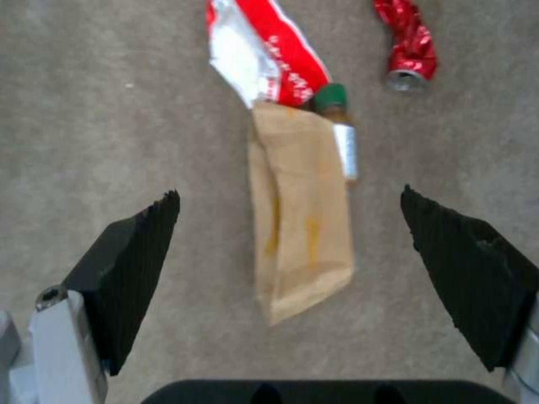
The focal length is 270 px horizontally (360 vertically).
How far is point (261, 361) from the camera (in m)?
0.35
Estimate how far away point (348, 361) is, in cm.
35.7
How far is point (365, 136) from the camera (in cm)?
36.5
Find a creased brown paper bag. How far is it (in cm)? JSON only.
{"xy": [304, 261], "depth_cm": 29.2}
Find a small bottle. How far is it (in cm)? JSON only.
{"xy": [330, 100], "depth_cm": 33.7}
